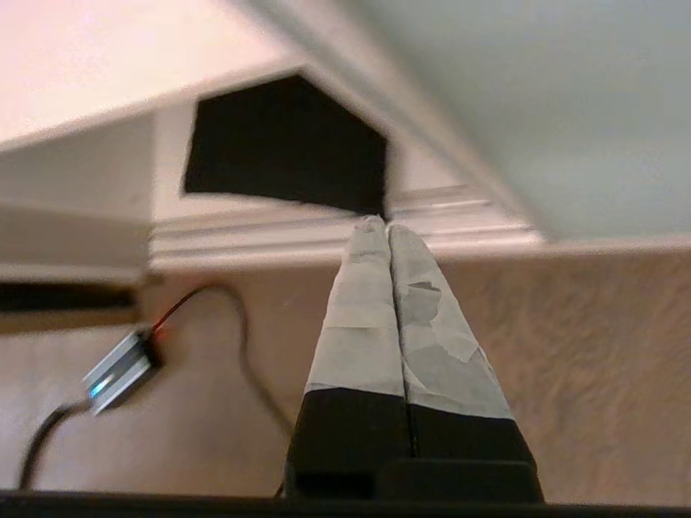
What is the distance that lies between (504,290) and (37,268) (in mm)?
851

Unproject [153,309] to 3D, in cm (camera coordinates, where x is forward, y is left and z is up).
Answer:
(114.4, 47.9, -12.7)

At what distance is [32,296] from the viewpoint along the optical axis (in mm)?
1002

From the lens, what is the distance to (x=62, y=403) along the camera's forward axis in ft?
4.244

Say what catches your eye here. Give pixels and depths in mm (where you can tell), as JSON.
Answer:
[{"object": "cushion", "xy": [291, 144], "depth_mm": 801}, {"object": "door", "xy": [599, 108]}]

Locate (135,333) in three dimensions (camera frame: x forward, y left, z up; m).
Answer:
(1.108, 0.508, -0.180)

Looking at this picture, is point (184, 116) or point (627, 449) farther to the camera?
point (184, 116)

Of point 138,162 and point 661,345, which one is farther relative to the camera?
point 138,162

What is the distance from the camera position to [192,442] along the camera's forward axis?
1.063 m

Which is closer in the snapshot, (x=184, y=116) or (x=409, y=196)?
(x=409, y=196)

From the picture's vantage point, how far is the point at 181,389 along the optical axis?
1.089 m

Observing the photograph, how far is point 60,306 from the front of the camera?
104.7 cm

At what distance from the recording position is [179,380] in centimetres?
109.1

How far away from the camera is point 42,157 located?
82.7cm

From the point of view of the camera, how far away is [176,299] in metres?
1.111

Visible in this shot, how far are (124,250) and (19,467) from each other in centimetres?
91.2

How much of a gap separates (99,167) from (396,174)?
597 mm

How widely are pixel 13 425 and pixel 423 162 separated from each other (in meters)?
1.474
